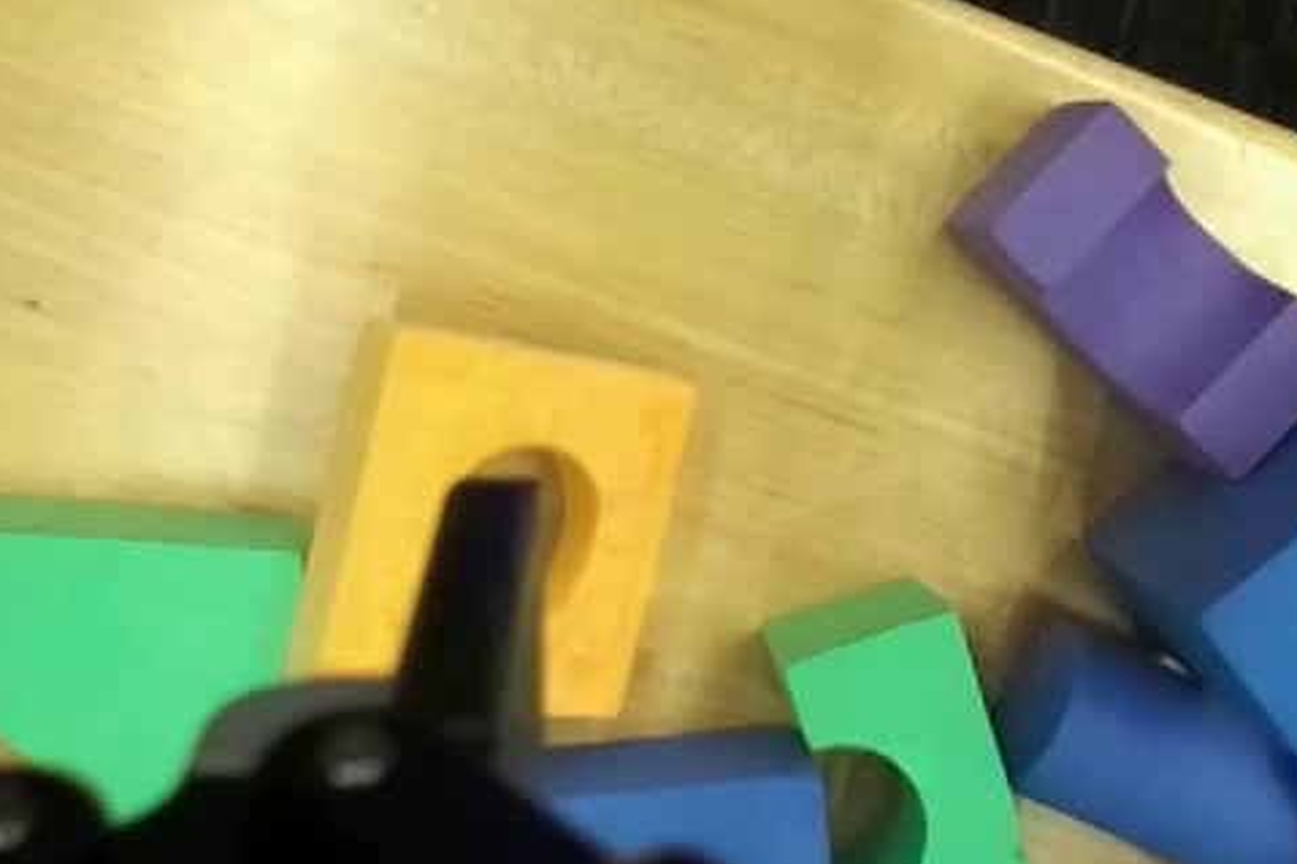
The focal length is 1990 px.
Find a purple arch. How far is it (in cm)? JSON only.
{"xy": [1160, 288], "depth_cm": 42.4}
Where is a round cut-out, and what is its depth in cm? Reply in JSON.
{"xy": [965, 781], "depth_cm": 41.7}
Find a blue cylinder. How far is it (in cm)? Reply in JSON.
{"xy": [1176, 781], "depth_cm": 41.8}
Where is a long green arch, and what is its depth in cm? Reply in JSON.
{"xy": [74, 616], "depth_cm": 39.7}
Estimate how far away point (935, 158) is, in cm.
44.7
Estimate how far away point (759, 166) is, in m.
0.442
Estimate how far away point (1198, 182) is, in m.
0.453
